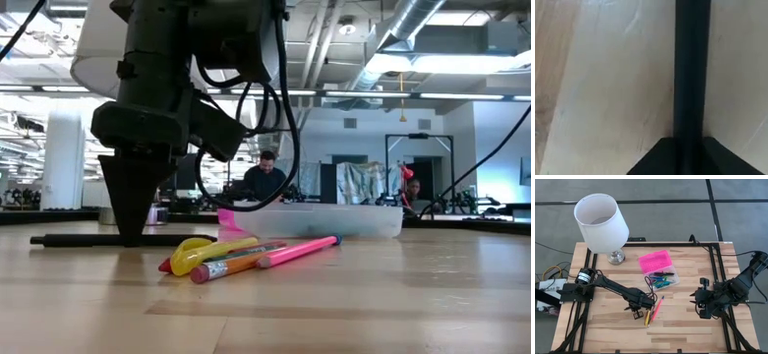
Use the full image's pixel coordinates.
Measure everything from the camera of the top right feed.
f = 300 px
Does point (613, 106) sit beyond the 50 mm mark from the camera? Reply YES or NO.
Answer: YES
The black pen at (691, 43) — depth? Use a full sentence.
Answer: The black pen at (691, 43) has a depth from the camera of 78 mm.
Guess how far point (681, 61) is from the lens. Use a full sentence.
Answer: The camera depth at point (681, 61) is 80 mm.
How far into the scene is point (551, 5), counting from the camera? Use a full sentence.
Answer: Point (551, 5) sits 84 mm from the camera.
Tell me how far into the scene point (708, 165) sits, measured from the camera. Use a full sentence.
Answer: In this image, the depth of point (708, 165) is roughly 87 mm.
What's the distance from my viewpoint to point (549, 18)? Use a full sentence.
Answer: Relative to the camera, point (549, 18) sits at a depth of 85 mm.
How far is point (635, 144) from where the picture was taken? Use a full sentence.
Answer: In this image, the depth of point (635, 144) is roughly 97 mm.
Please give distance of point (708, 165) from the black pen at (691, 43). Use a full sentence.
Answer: The Euclidean distance from point (708, 165) to the black pen at (691, 43) measures 36 mm.
